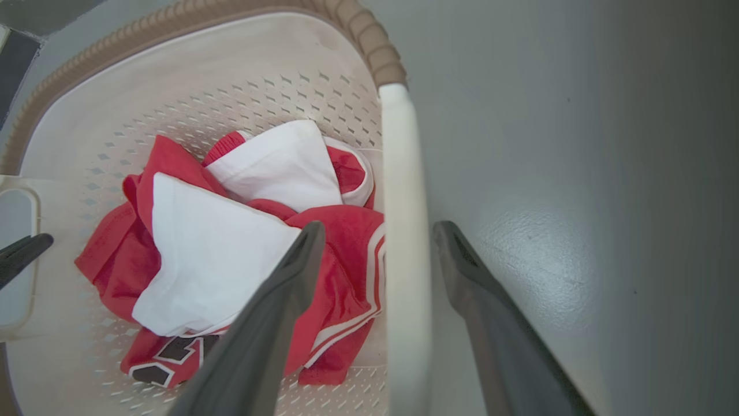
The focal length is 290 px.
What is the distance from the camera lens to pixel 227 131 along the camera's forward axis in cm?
20.4

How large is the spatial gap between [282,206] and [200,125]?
3.29 inches

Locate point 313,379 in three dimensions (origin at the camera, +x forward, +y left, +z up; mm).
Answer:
(191, 38, -119)

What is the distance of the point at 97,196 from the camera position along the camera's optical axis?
0.209 meters

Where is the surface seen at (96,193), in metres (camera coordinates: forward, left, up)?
(0.208, 0.208, 0.009)

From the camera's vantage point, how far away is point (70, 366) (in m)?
0.184

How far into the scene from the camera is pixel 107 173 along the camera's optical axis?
20.9 cm

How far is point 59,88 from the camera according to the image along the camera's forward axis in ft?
0.505

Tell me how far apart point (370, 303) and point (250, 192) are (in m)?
0.113

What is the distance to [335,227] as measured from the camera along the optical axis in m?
0.179

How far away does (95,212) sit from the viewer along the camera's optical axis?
0.689 ft

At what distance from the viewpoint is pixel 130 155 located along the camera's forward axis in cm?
20.9

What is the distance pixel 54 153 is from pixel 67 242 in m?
0.065

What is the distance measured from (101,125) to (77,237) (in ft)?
0.291

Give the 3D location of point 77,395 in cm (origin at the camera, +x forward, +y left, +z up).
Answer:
(17.6, 19.5, -12.7)

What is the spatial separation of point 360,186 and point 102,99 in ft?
0.559

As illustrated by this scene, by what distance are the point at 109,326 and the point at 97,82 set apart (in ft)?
0.575

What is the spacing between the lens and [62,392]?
0.173 meters
